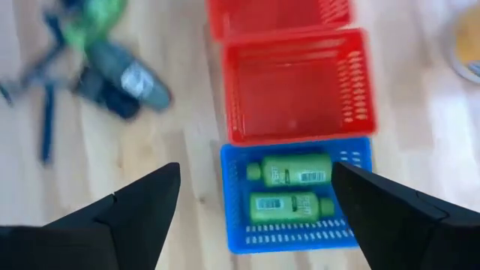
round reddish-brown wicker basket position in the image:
No round reddish-brown wicker basket in view
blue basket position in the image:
(294, 192)
